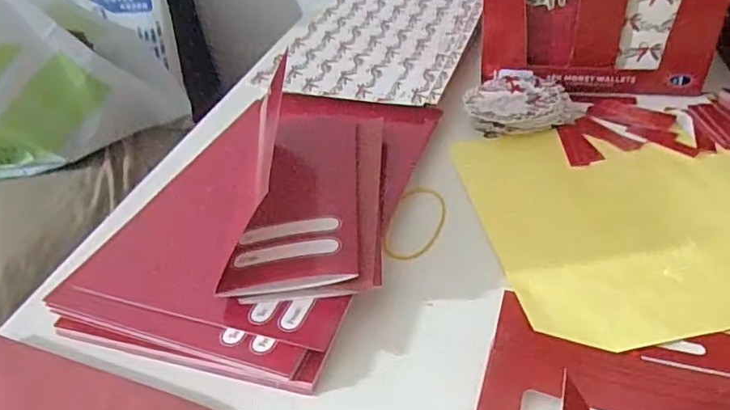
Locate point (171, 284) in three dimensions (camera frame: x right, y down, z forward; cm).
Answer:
(-12.5, 5.1, 37.1)

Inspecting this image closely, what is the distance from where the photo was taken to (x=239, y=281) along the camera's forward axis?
33.5 centimetres

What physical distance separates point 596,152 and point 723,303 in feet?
0.53

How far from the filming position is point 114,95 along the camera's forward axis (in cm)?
68.8

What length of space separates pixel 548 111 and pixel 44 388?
40.2 cm

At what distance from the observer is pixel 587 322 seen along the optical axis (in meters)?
0.32

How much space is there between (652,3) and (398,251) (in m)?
0.31

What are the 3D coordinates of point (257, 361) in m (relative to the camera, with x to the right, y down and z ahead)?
(-0.059, 0.086, 0.315)

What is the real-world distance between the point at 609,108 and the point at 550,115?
0.07 meters

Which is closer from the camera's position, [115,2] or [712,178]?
[712,178]

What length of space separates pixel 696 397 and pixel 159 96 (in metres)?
0.70

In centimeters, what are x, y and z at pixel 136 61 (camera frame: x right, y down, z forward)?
(-30.5, -19.2, 76.3)

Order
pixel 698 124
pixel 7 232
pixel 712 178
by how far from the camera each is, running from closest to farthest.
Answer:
1. pixel 712 178
2. pixel 698 124
3. pixel 7 232

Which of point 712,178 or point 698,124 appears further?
point 698,124

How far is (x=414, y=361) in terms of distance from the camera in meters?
0.32

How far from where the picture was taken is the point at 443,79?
0.51 meters

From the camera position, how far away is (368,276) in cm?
33.7

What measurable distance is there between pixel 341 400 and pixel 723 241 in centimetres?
26.4

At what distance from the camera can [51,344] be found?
34.6cm

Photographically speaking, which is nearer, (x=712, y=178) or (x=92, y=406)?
(x=92, y=406)

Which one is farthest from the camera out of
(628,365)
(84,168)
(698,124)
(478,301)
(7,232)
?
(84,168)

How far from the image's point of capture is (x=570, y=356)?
300 mm

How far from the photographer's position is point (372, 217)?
36.6 cm
